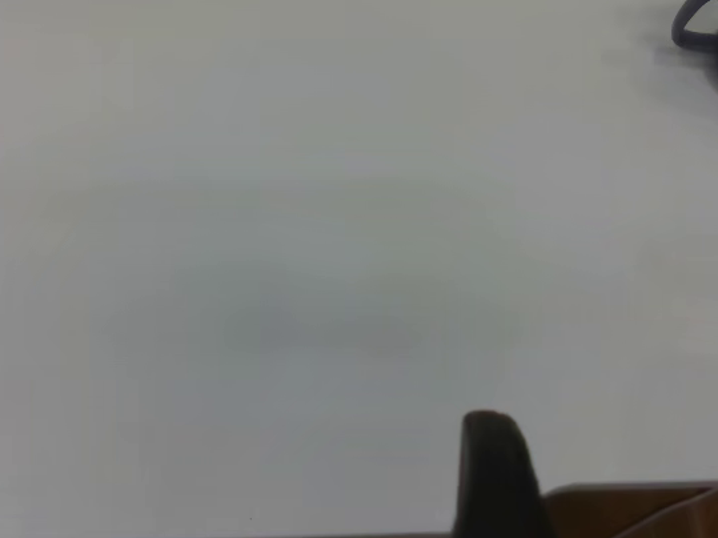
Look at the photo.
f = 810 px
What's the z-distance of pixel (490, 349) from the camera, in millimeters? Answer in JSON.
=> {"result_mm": 500}
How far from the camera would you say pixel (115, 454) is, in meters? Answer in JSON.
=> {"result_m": 0.469}
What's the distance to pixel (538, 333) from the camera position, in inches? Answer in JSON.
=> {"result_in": 19.9}
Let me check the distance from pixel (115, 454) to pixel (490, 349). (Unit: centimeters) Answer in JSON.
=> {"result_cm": 23.0}
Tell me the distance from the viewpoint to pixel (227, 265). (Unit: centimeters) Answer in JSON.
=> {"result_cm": 52.6}
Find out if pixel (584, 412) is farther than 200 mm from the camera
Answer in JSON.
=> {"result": true}
